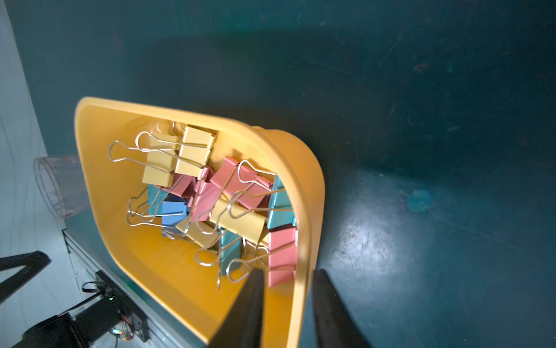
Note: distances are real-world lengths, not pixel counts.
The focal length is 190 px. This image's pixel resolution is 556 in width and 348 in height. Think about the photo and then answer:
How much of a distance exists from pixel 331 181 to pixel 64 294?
925 mm

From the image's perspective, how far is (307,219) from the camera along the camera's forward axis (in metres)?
0.09

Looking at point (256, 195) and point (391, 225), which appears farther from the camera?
point (256, 195)

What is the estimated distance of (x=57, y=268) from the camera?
57.1cm

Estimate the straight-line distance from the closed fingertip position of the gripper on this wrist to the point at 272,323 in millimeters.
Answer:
83

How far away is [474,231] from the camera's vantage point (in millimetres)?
111

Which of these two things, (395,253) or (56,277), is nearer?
(395,253)

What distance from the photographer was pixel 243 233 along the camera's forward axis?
170 millimetres

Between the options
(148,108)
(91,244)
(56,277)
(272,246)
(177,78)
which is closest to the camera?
(148,108)

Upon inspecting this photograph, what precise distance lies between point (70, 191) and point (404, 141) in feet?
1.14

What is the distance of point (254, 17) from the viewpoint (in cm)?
14.9

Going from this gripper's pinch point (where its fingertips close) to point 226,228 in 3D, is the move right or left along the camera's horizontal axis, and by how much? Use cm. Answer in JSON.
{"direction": "left", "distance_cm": 5.1}

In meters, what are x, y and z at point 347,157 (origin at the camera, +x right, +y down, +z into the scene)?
(0.044, -0.008, 0.137)

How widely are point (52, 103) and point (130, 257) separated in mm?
405

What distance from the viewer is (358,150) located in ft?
0.43

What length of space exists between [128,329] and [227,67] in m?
0.54

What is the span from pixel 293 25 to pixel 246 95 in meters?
0.06

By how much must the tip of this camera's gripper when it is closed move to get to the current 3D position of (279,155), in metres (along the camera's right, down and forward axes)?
(-0.002, -0.056, -0.009)

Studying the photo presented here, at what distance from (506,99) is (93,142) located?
305 mm

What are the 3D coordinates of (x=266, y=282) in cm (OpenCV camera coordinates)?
(-1.6, 9.8, 18.2)

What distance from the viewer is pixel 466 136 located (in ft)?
0.34

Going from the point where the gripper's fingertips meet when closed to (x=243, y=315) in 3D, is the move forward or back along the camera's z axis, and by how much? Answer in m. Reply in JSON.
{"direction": "back", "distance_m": 0.029}

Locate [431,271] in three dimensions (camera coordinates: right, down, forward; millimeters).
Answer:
(95, 61, 126)

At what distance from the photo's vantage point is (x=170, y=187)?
0.677 ft

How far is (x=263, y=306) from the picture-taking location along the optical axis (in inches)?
2.90

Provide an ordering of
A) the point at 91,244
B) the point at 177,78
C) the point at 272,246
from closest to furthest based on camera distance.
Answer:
the point at 272,246 < the point at 177,78 < the point at 91,244
